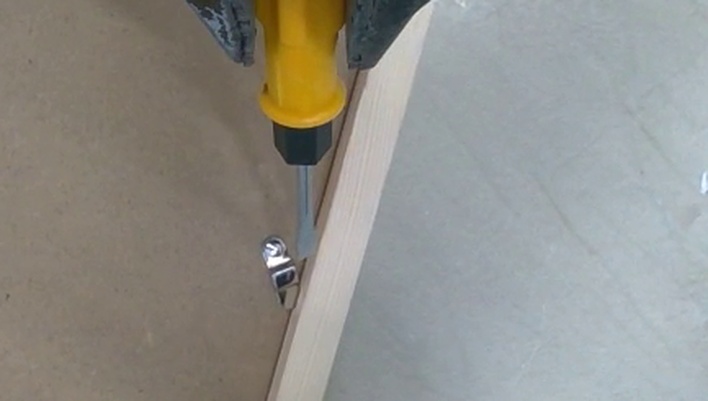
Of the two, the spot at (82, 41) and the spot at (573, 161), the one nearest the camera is the spot at (82, 41).
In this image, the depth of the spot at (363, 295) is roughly 239 mm.
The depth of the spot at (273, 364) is 224 mm.
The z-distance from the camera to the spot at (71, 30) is 195 mm.
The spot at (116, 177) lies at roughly 203 mm from the camera.
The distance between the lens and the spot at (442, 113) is 241 mm.
